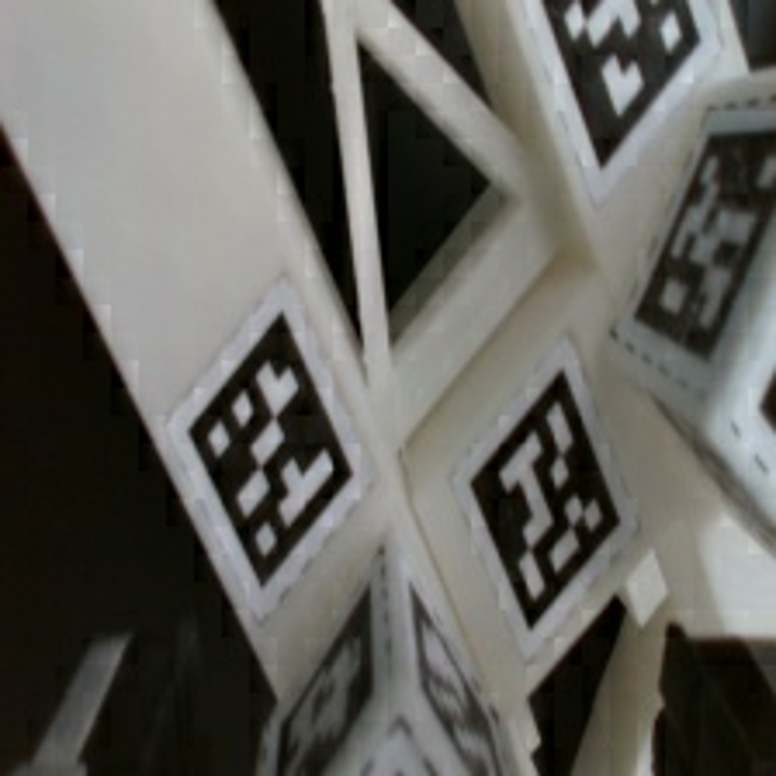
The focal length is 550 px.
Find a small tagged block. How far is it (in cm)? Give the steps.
Location: (542, 490)
Opposite edges: (472, 527), (619, 474)
Size in pixels = √((619 − 472)² + (527 − 474)²) = 156 px
True size ≈ 2.7 cm
Depth = focal length × true size / size in pixels = 550 × 2.7 / 156 = 9.5 cm
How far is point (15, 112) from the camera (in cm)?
8.4
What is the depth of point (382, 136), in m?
0.185
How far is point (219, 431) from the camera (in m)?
0.093
